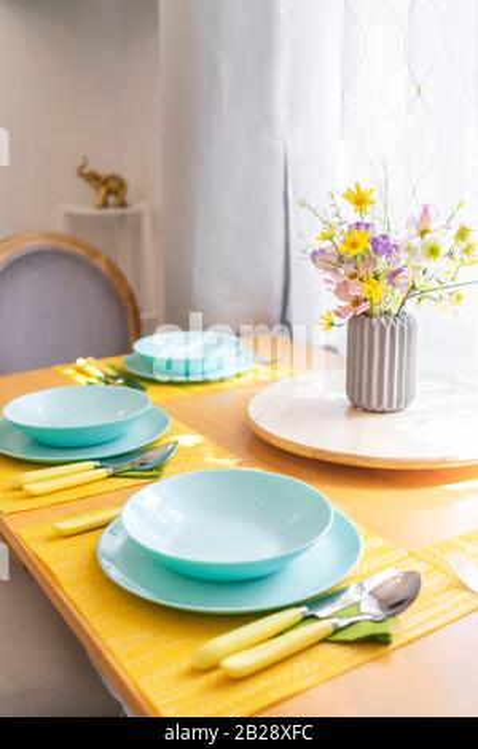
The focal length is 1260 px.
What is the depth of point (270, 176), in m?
2.502
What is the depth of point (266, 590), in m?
1.190
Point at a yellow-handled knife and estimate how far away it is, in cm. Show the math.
Pixel: (282, 622)
Endpoints: (193, 663), (395, 572)
Apparent span = √((395 − 193)² + (663 − 572)²) = 222 px
Physical span ≈ 19.7 cm
Depth = focal length × physical span ÷ apparent span = 1260 × 19.7 ÷ 222 = 111.8 cm
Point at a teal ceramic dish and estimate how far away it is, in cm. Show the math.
Pixel: (228, 595)
Endpoints: (110, 579), (359, 560)
Apparent span = √((359 − 110)² + (579 − 560)²) = 250 px
Physical span ≈ 24.0 cm
Depth = focal length × physical span ÷ apparent span = 1260 × 24.0 ÷ 250 = 121.0 cm
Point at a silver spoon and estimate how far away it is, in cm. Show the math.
Pixel: (317, 631)
Endpoints: (225, 673), (421, 582)
Apparent span = √((421 − 225)² + (673 − 582)²) = 216 px
Physical span ≈ 19.9 cm
Depth = focal length × physical span ÷ apparent span = 1260 × 19.9 ÷ 216 = 116.1 cm
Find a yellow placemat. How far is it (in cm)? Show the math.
Pixel: (199, 388)
Endpoints: (59, 373), (290, 373)
Apparent span = 290 − 59 = 231 px
Physical span ≈ 37.1 cm
Depth = focal length × physical span ÷ apparent span = 1260 × 37.1 ÷ 231 = 202.4 cm
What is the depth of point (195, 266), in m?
2.611
